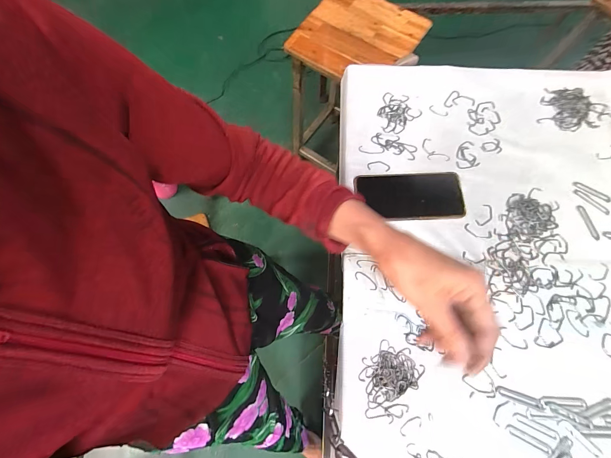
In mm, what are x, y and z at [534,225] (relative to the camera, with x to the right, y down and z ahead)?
(354, -5, 450)

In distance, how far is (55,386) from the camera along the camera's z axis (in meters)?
0.191

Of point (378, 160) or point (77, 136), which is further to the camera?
point (378, 160)

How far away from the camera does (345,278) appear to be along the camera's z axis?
43.7 cm

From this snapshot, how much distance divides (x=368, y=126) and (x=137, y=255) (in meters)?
0.417

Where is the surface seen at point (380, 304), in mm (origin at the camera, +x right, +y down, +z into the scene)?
(109, 110, 423)

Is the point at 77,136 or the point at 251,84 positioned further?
the point at 251,84

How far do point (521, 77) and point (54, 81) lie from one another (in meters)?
0.680

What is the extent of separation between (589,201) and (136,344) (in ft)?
2.134

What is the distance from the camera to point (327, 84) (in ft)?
4.880

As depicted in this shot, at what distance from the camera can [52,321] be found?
19.3 centimetres

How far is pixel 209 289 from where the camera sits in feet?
1.217

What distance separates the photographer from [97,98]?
16.6 centimetres

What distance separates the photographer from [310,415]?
97.1cm

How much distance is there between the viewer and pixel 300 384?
1.051 m

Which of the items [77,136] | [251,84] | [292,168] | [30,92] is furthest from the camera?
[251,84]

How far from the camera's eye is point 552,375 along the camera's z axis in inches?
15.55

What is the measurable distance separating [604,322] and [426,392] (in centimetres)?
27.8

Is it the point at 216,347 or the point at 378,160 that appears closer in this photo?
the point at 216,347

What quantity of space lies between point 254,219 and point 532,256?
39.85 inches

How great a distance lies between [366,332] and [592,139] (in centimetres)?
51.6

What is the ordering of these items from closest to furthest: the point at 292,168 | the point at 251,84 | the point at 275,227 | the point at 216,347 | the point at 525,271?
the point at 292,168
the point at 216,347
the point at 525,271
the point at 275,227
the point at 251,84

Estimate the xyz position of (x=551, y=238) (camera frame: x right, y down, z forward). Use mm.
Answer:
(378, 15, 448)
